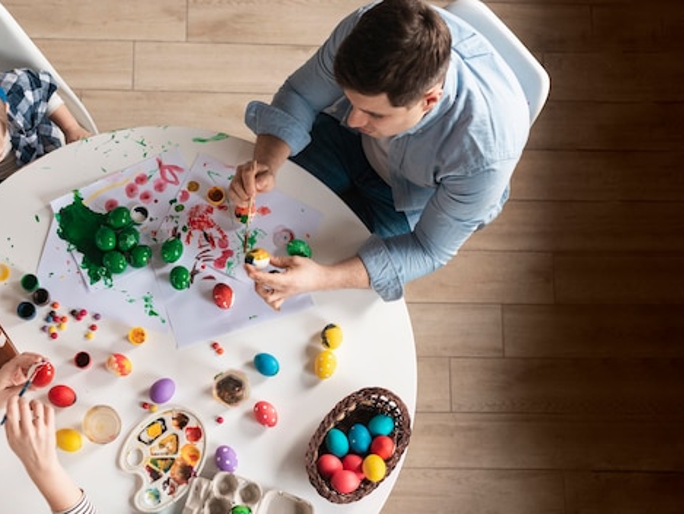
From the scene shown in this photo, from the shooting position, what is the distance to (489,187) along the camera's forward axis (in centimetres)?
127

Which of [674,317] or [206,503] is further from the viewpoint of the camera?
[674,317]

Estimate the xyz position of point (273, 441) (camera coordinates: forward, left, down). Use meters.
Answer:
(1.27, 0.11, 0.30)

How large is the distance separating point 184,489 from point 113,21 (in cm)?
132

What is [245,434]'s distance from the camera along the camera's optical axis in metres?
1.27

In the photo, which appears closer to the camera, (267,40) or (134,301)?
(134,301)

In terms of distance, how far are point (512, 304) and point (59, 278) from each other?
1.18 meters

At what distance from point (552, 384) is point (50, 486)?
1289mm

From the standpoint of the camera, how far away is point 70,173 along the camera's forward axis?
133cm

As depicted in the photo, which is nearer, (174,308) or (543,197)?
(174,308)

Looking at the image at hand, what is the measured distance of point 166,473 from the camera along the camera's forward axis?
1.24 m

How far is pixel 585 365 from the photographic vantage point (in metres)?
2.02

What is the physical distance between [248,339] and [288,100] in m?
0.44

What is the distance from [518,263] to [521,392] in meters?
0.33

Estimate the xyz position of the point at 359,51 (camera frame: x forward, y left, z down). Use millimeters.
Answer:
(1070, -24, -281)

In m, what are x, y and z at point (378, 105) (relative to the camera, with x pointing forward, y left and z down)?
(1.13, -0.05, -0.22)

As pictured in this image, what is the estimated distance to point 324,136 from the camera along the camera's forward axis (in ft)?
5.17

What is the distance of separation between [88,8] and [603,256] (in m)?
1.50

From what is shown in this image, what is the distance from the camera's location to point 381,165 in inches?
59.8

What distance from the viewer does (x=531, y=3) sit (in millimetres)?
2155

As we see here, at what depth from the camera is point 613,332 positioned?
6.69ft
